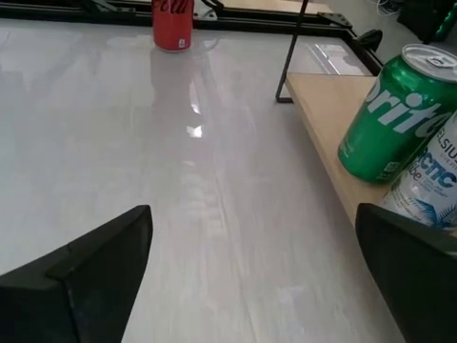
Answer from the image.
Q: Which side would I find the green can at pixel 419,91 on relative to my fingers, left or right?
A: Right.
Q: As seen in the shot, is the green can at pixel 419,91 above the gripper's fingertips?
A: Yes.
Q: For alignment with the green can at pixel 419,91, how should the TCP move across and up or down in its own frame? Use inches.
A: Right: 5 in and up: 1 in.
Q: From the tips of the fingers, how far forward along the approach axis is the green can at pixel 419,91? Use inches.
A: About 6 in.
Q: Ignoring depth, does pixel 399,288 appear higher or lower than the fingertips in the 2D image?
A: Lower.
